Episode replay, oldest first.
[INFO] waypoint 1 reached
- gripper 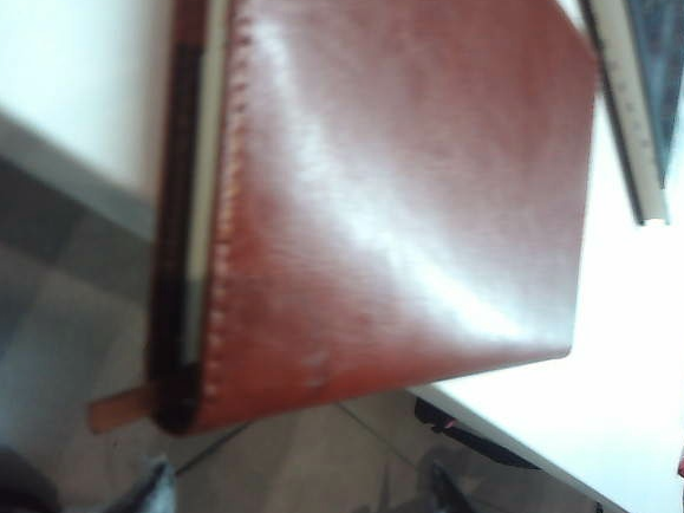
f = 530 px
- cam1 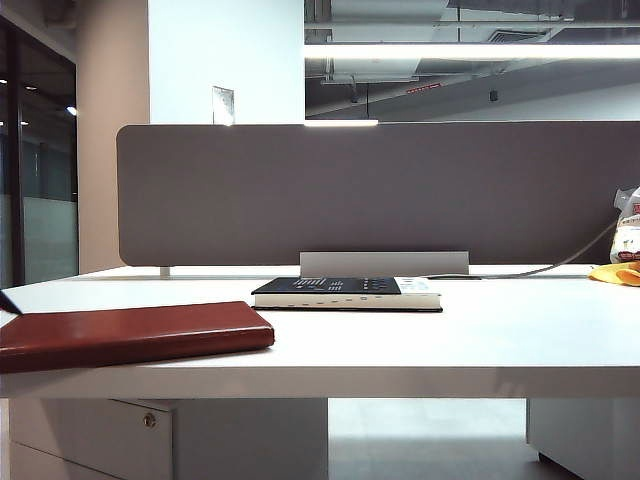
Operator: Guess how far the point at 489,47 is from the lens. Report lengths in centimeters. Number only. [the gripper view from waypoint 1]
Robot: 16.8
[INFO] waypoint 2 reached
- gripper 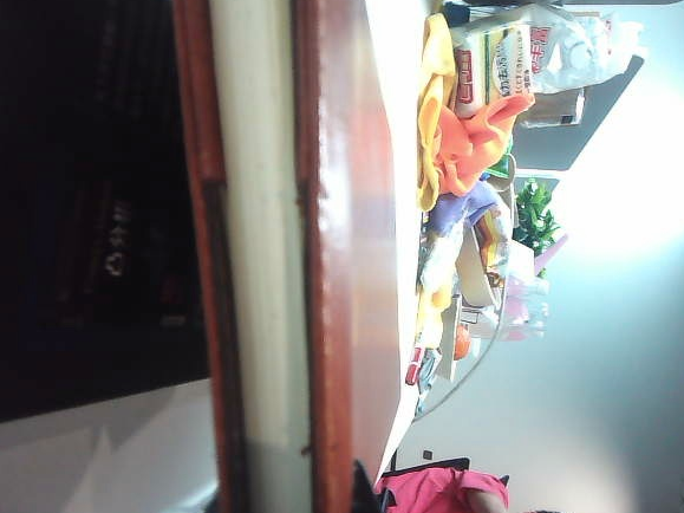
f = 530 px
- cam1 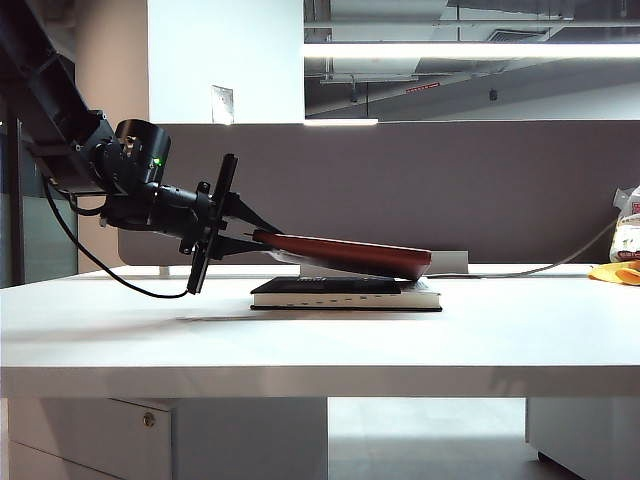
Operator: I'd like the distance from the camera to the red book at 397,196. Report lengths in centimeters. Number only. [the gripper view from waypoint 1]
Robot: 13.4
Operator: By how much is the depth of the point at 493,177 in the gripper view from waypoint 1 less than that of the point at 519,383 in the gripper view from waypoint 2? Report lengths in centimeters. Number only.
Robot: 457.0
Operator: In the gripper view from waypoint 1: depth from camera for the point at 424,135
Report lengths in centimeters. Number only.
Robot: 14.2
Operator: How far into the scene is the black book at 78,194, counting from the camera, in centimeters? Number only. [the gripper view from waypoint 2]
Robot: 12.3
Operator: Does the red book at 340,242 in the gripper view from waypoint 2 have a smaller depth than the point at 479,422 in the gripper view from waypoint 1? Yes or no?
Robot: Yes
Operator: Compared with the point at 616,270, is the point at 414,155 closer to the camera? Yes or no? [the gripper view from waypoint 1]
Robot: Yes
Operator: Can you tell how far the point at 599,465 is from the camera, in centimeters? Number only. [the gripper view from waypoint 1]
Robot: 41.0
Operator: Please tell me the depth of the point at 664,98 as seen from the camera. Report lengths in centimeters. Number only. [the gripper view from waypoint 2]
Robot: 402.1
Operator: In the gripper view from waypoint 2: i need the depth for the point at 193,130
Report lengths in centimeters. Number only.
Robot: 7.1
